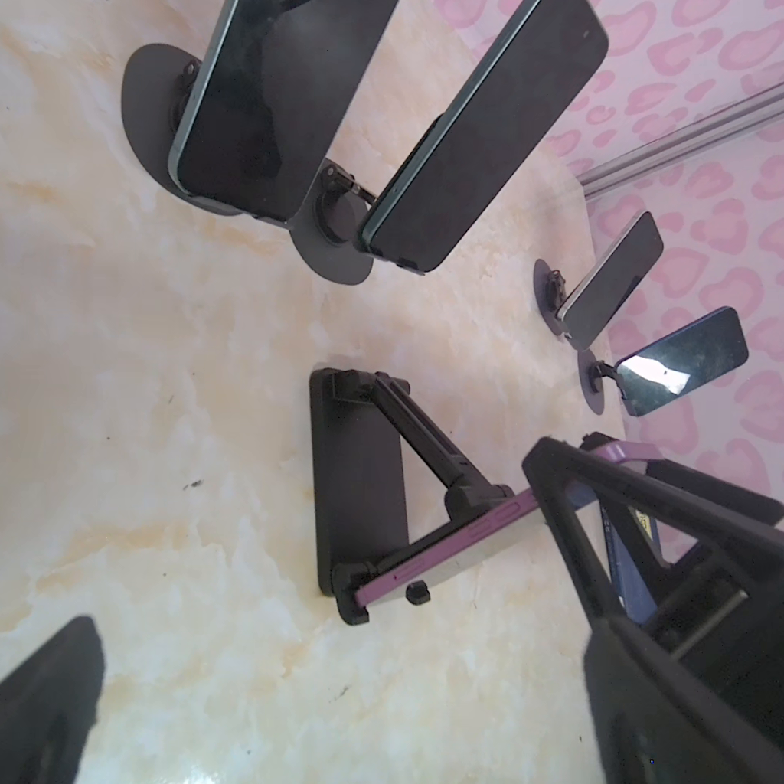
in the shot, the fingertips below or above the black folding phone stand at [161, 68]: below
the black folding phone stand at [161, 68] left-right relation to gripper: left
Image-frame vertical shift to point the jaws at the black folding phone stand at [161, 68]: up
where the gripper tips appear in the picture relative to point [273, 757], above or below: above
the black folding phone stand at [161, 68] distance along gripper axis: 23 cm
